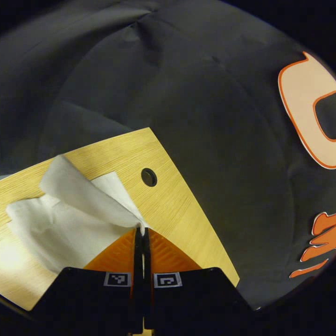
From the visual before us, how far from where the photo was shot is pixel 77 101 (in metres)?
0.348

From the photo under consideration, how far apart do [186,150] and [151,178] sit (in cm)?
13.6

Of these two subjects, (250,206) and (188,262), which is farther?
(250,206)

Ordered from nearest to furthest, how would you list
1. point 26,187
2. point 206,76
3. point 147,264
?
1. point 147,264
2. point 26,187
3. point 206,76

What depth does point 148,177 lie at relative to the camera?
399 mm

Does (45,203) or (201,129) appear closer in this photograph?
(45,203)

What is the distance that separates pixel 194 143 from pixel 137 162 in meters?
0.168

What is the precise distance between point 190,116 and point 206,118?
0.148 ft

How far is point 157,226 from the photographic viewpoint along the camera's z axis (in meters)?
0.353

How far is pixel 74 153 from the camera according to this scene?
10.52 inches

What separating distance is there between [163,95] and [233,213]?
1.500 ft

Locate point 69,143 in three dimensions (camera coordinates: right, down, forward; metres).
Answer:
(-0.343, -0.103, 0.439)

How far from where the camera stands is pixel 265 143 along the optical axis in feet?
0.997

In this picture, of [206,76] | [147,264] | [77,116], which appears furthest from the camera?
[77,116]

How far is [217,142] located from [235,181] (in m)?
0.132

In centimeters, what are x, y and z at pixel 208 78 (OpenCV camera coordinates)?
(10.9, -24.0, 29.2)

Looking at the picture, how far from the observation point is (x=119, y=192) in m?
0.309

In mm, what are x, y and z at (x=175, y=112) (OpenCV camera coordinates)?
(26, -169, 384)

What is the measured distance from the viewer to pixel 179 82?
1.050ft

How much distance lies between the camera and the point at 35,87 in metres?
0.210

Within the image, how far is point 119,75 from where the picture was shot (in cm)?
30.6

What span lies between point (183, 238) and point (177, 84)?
0.486 metres

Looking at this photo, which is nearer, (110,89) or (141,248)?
(141,248)
